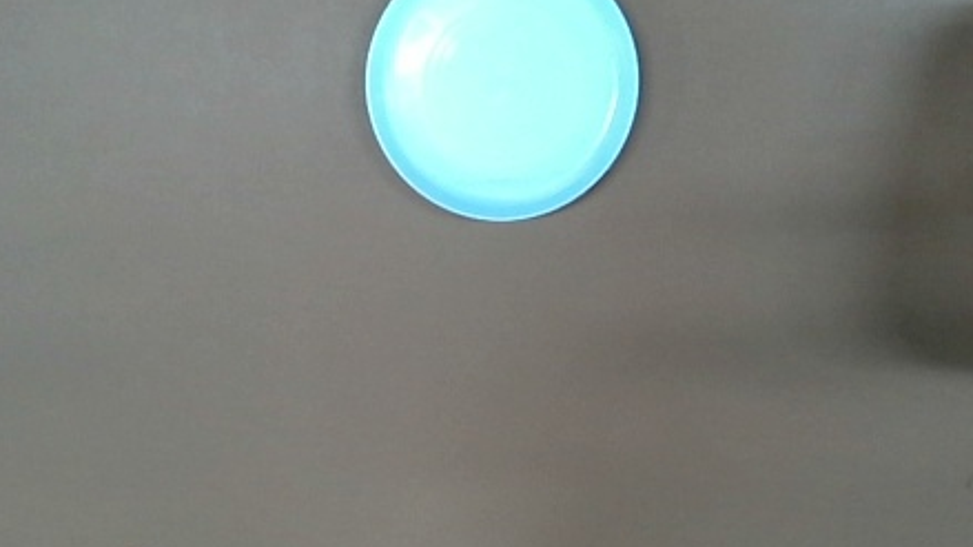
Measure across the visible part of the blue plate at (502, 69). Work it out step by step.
Real size ≈ 18.5 cm
Edge pixels: (366, 81), (637, 81)
Size in pixels = 637 - 366 = 271 px
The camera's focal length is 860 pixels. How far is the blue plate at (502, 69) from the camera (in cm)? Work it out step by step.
Distance from the camera = focal length · real size / size in pixels = 860 · 18.5 / 271 = 58.7 cm
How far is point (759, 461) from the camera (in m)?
0.64
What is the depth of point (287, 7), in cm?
60.0
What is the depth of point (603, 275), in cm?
62.3
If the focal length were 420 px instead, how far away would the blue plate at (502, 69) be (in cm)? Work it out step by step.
Distance from the camera = focal length · real size / size in pixels = 420 · 18.5 / 271 = 28.7 cm
